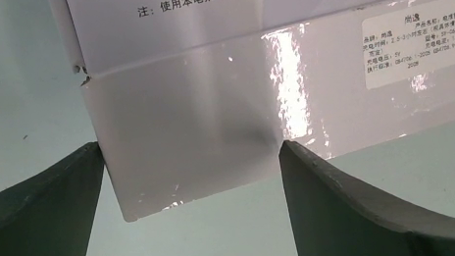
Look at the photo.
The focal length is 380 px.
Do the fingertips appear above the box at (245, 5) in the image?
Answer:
No.
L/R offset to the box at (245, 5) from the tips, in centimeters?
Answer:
Around 2.0cm right.
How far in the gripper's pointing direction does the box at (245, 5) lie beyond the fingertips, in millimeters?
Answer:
32mm or so.
